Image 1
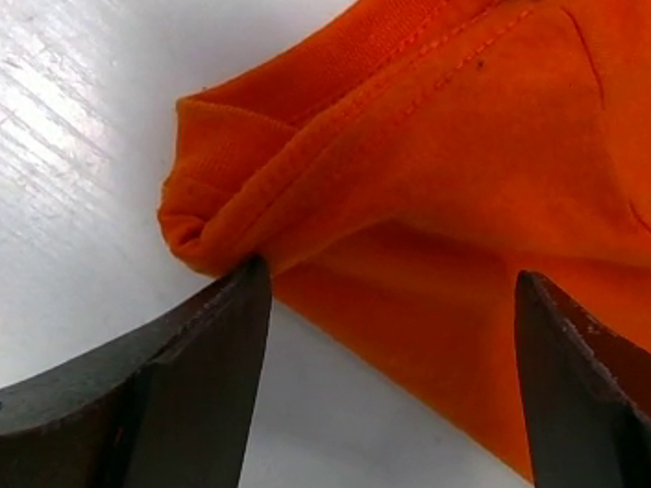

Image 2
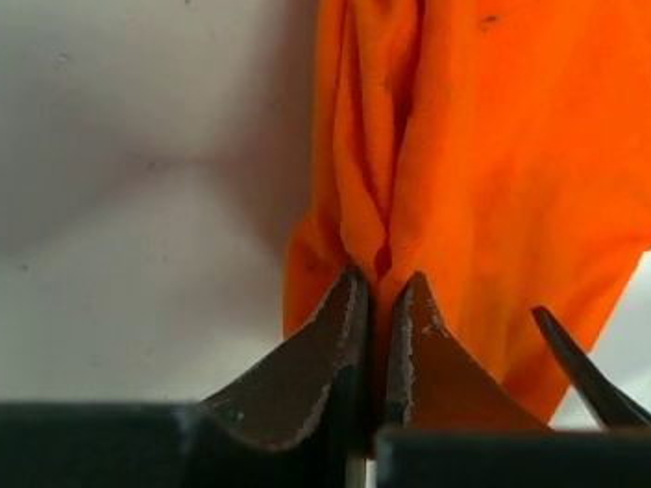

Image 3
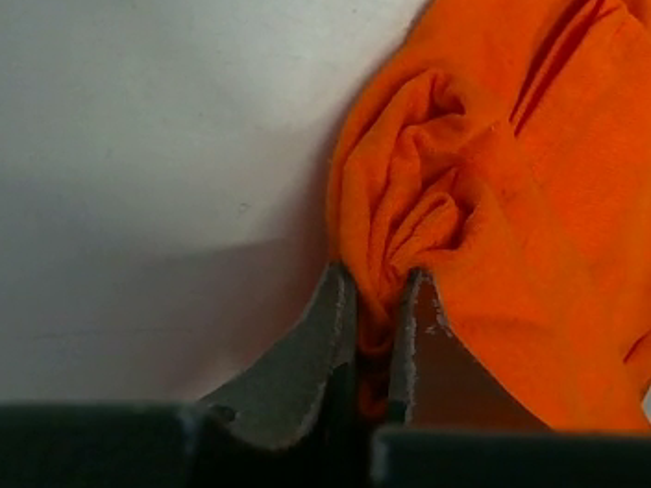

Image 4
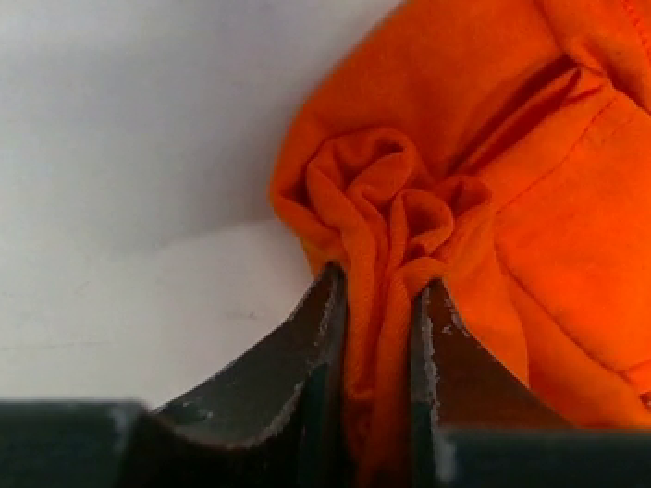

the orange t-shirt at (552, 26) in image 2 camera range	20.8 centimetres
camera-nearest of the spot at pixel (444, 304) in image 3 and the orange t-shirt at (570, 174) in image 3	the spot at pixel (444, 304) in image 3
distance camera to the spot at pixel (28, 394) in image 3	14.2 centimetres
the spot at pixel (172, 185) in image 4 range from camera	14.8 centimetres
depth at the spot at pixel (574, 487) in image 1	9.3 centimetres
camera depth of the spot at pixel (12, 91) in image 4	12.6 centimetres
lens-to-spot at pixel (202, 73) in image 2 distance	17.4 centimetres
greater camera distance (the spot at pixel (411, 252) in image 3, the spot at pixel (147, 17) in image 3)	the spot at pixel (411, 252) in image 3
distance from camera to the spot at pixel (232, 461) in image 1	13.0 centimetres
